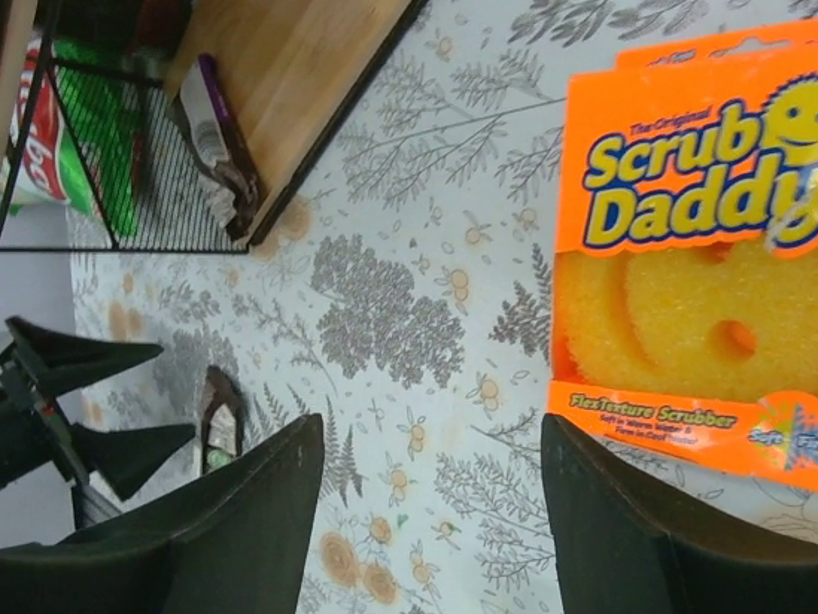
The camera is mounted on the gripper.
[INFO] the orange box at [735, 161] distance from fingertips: 0.128 metres
